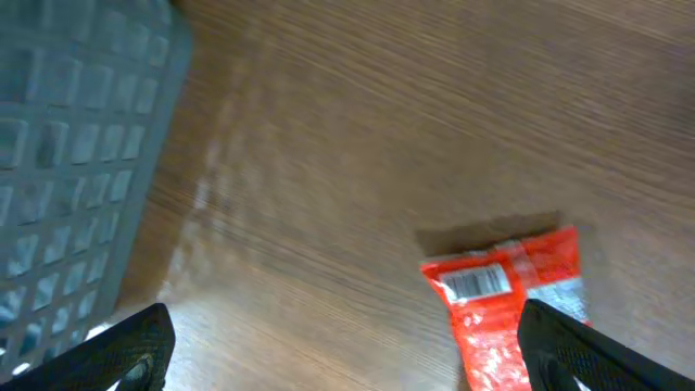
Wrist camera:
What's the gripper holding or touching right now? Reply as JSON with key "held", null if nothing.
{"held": null}
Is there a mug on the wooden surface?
No, no mug in view.
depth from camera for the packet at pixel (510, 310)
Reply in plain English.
About 0.247 metres.
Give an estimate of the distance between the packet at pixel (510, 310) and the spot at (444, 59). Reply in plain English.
Somewhere around 0.190 metres.
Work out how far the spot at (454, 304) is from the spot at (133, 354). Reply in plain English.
0.224 metres or so.
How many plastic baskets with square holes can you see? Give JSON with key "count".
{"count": 1}
